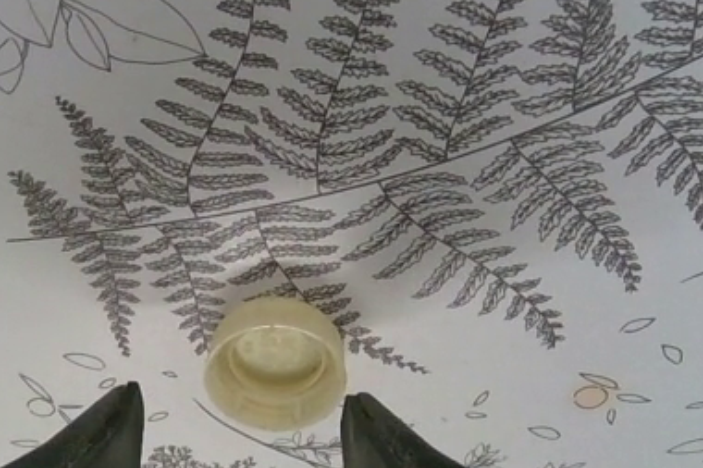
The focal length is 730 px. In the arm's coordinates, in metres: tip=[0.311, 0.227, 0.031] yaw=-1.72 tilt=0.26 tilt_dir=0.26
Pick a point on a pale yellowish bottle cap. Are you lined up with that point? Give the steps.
Pale yellowish bottle cap: pixel (276, 361)
Where the gripper would land: (248, 350)
Error right in the image ≈ 0.007 m
Error up in the image ≈ -0.003 m
Image right, in the arm's axes = (cos(yaw), sin(yaw)) = (cos(-1.72), sin(-1.72)) = (-0.149, -0.989)
Image up, in the arm's axes = (-sin(yaw), cos(yaw)) = (0.989, -0.149)
Move = error right * image right + error up * image up = 0.007 * (-0.149, -0.989) + (-0.003) * (0.989, -0.149) = (-0.004, -0.006) m
Goal = tip + move = (0.311, 0.227) + (-0.004, -0.006) = (0.307, 0.221) m
Distance to move = sqrt((-0.004)^2 + (-0.006)^2) = 0.007 m
Lined up (within 0.02 m)? 0.007 < 0.02, so yes
